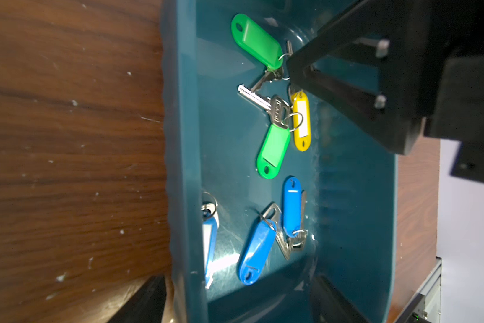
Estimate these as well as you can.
Operator: In image coordinates, must the blue-tagged key at (293, 189) move up or down to reach the yellow tag at (299, 98)?
Robot: up
Operator: Toward the yellow tag at (299, 98) in the image: is the green tag at (252, 38) moved up or down?
Robot: down
